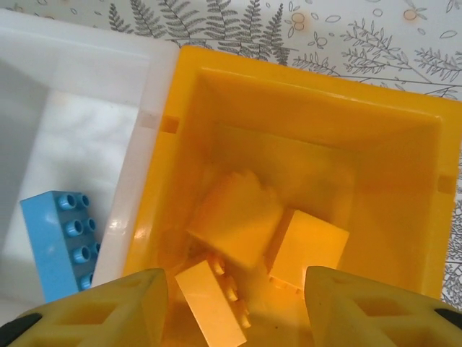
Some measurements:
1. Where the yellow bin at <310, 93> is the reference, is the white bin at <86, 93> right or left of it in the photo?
Left.
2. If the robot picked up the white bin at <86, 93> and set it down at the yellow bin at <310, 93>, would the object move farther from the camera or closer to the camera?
Closer.
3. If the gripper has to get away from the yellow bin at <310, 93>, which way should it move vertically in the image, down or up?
Down.
